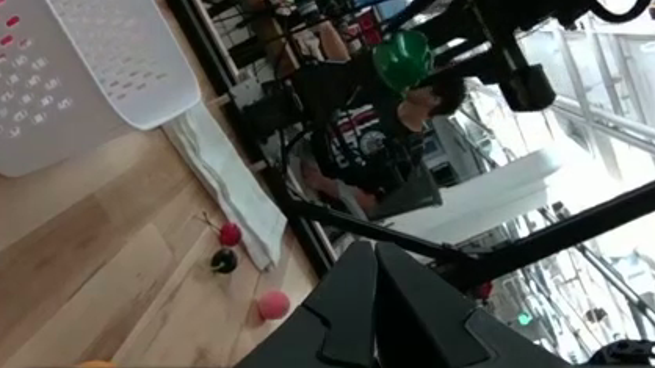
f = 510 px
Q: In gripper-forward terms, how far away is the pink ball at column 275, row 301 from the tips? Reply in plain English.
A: For the fingertips to be even with the pink ball at column 275, row 301, the arm must advance 357 millimetres.
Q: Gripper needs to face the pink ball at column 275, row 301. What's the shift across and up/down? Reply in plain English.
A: Centering the claw on the pink ball at column 275, row 301 means moving it 74 millimetres to the left and 244 millimetres down.
